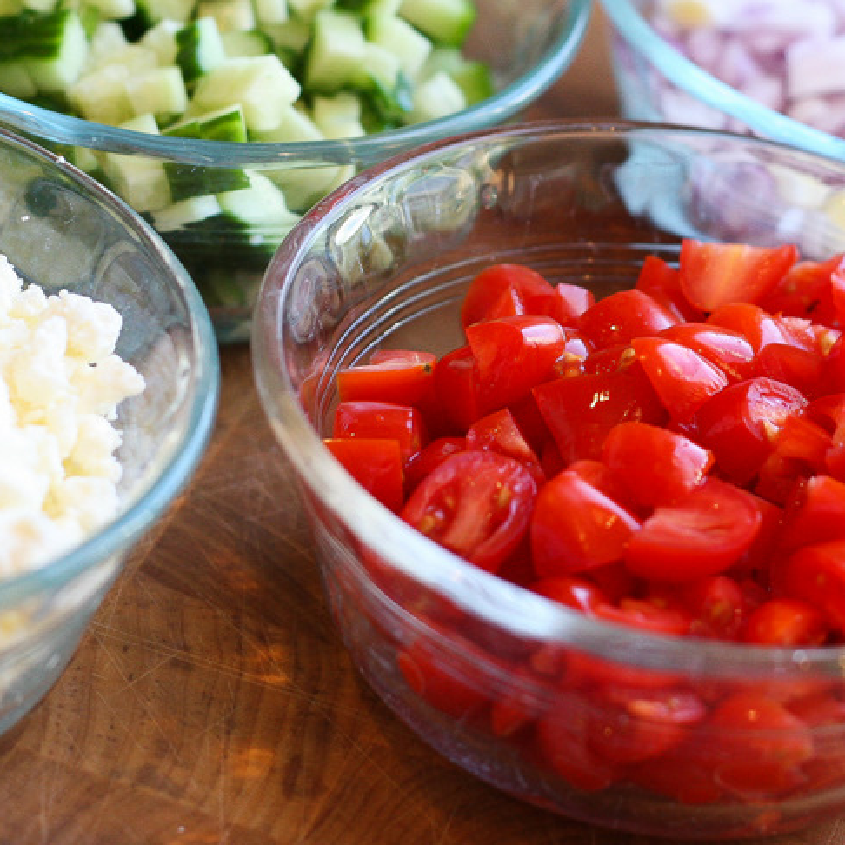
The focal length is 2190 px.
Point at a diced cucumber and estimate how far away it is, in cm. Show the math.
Pixel: (249, 89)
Edge pixels: (193, 89), (299, 91)
Span in the image = sqrt((299 - 193)**2 + (91 - 89)**2) = 106 px
Real span ~ 1.8 cm
Distance from the camera = focal length * real span / span in the image = 2190 * 1.8 / 106 = 37.2 cm
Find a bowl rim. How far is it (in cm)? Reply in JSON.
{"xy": [633, 640], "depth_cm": 28.0}
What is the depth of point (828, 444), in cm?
31.5
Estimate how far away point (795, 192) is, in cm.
37.5
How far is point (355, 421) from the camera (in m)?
0.32
